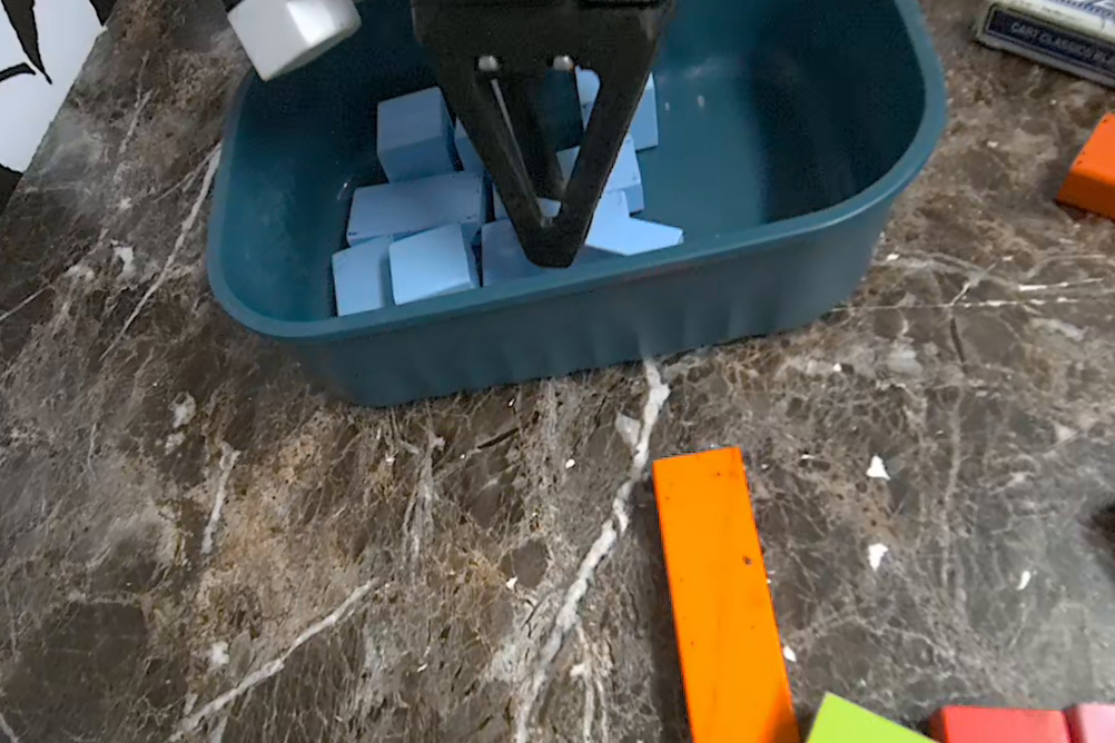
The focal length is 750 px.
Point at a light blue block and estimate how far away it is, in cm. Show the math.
Location: (415, 156)
Edges: (408, 95), (420, 178)
Apparent size = sqrt((420 - 408)^2 + (178 - 95)^2) = 84 px
Physical size: about 3.4 cm
Depth = focal length * physical size / apparent size = 750 * 3.4 / 84 = 30.4 cm
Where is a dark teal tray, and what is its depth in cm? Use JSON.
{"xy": [801, 81], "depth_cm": 31.1}
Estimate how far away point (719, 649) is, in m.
0.219
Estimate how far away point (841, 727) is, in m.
0.189
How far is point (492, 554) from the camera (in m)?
0.265
